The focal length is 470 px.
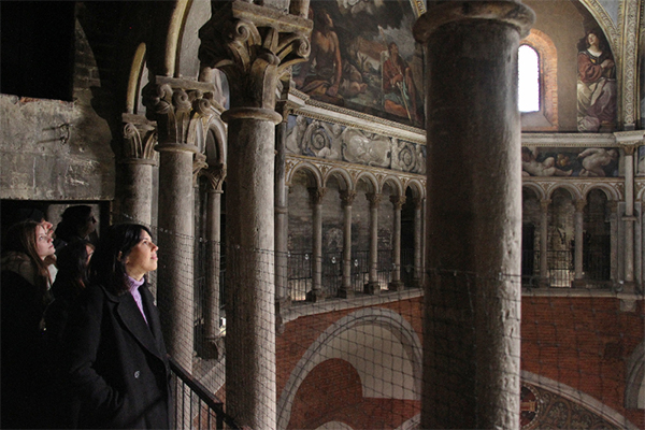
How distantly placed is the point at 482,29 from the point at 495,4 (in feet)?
0.35

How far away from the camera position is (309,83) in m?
11.3

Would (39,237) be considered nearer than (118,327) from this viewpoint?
No

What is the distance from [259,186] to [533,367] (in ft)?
46.8

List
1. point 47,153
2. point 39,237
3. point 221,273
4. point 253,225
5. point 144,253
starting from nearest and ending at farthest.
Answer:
1. point 144,253
2. point 39,237
3. point 253,225
4. point 47,153
5. point 221,273

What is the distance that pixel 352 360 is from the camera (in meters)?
12.6

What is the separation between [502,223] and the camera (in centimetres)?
199

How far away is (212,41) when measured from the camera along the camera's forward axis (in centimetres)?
364

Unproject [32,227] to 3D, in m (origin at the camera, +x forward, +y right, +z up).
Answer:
(2.82, -1.73, -0.07)

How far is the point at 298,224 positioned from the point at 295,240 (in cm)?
47

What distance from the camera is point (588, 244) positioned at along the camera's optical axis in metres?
16.3

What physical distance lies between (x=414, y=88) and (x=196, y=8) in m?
10.4

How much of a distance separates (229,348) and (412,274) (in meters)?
11.5

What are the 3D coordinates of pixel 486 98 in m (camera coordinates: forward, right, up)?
(2.01, 0.70, 0.50)

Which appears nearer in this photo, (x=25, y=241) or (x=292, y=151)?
(x=25, y=241)

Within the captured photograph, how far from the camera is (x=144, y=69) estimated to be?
6.53 meters

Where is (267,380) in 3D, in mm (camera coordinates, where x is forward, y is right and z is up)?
(3504, -411, -1225)

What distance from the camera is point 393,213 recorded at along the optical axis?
45.5 feet

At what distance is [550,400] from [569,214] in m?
6.29

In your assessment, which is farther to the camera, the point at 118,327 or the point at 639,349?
the point at 639,349

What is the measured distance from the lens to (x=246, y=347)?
346 cm

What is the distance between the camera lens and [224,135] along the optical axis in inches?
356

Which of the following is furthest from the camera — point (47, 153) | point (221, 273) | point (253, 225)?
point (221, 273)
